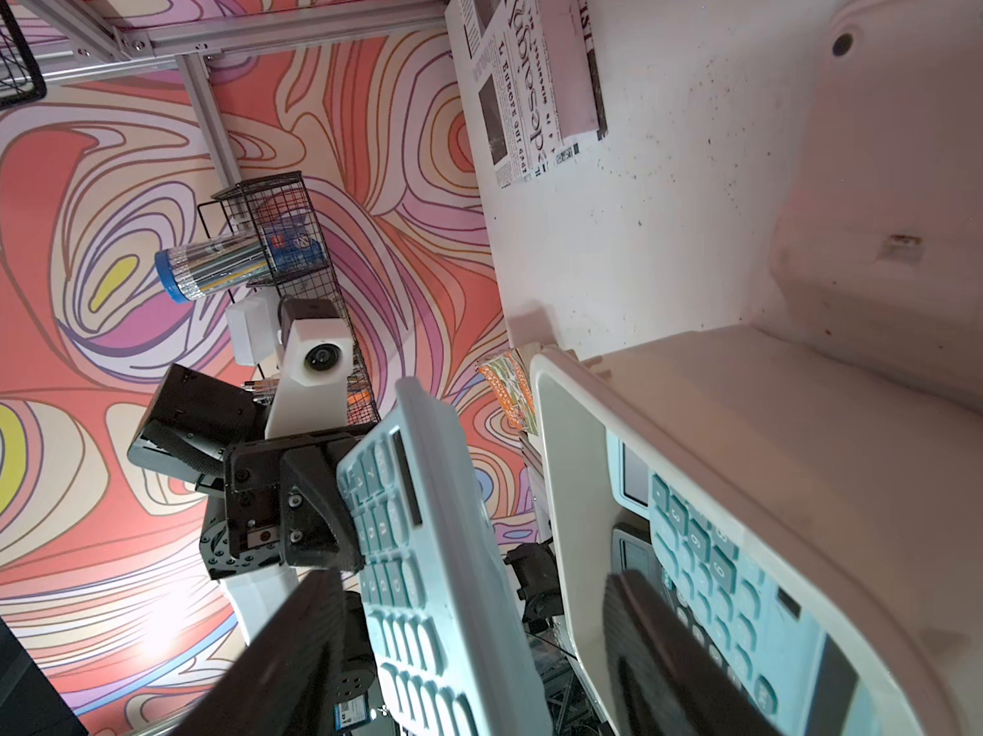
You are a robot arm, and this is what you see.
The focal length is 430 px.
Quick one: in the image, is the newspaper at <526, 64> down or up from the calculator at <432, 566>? up
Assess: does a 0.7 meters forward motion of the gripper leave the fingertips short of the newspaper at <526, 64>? nope
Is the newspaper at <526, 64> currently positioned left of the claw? nope
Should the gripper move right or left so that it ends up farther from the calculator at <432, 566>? right
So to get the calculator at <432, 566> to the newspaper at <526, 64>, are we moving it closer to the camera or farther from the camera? farther
